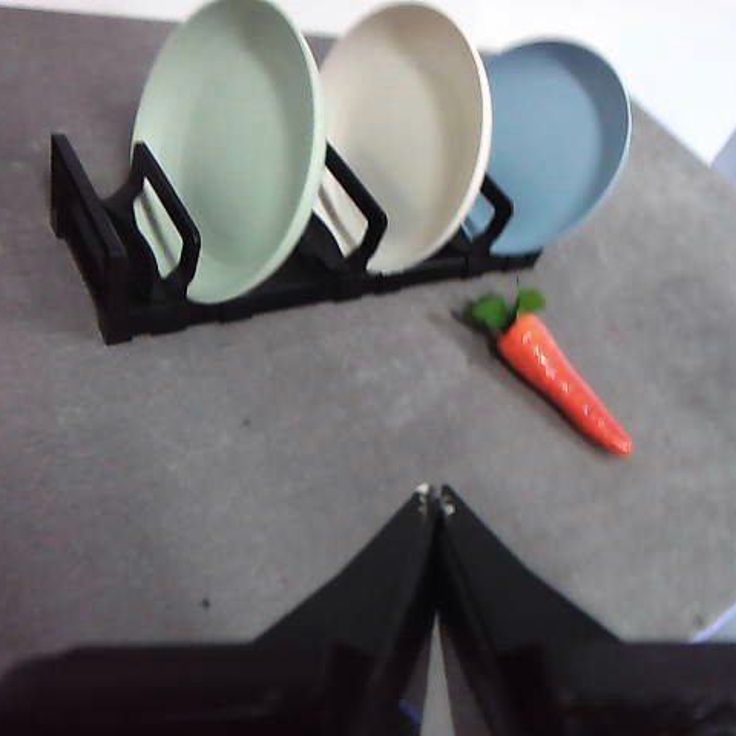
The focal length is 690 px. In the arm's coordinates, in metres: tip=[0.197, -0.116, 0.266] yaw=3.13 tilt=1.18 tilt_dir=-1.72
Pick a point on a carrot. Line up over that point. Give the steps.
Carrot: at (526, 345)
Going straight down, the gripper lands: below the image
Error right in the image ≈ 0.150 m
Error up in the image ≈ 0.325 m
Image right, in the arm's axes = (cos(yaw), sin(yaw)) = (cos(3.13), sin(3.13)) = (-1.000, 0.012)
Image up, in the arm's axes = (-sin(yaw), cos(yaw)) = (-0.012, -1.000)
Move = error right · image right + error up · image up = 0.150 · (-1.000, 0.012) + 0.325 · (-0.012, -1.000) = (-0.154, -0.323) m
New position = tip + move = (0.197, -0.116) + (-0.154, -0.323) = (0.043, -0.439) m
Length of the move = √((-0.154)² + (-0.323)²) = 0.358 m
Lined up before the move (within 0.02 m)? 0.358 ≥ 0.02, so no
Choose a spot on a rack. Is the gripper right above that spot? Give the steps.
Rack: at (138, 299)
Going straight down, the gripper lands: below the image
Error right in the image ≈ -0.126 m
Error up in the image ≈ 0.288 m
Image right, in the arm's axes = (cos(yaw), sin(yaw)) = (cos(3.13), sin(3.13)) = (-1.000, 0.012)
Image up, in the arm's axes = (-sin(yaw), cos(yaw)) = (-0.012, -1.000)
Move = error right · image right + error up · image up = -0.126 · (-1.000, 0.012) + 0.288 · (-0.012, -1.000) = (0.123, -0.290) m
New position = tip + move = (0.197, -0.116) + (0.123, -0.290) = (0.320, -0.406) m
Length of the move = √(0.123² + (-0.290)²) = 0.315 m
Lined up (within 0.02 m)? 0.315 ≥ 0.02, so no
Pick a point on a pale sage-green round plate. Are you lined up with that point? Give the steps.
Pale sage-green round plate: at (230, 118)
Going straight down, the gripper lands: below the image
Error right in the image ≈ -0.101 m
Error up in the image ≈ 0.398 m
Image right, in the arm's axes = (cos(yaw), sin(yaw)) = (cos(3.13), sin(3.13)) = (-1.000, 0.012)
Image up, in the arm's axes = (-sin(yaw), cos(yaw)) = (-0.012, -1.000)
Move = error right · image right + error up · image up = -0.101 · (-1.000, 0.012) + 0.398 · (-0.012, -1.000) = (0.096, -0.399) m
New position = tip + move = (0.197, -0.116) + (0.096, -0.399) = (0.293, -0.515) m
Length of the move = √(0.096² + (-0.399)²) = 0.410 m
Lined up (within 0.02 m)? 0.410 ≥ 0.02, so no
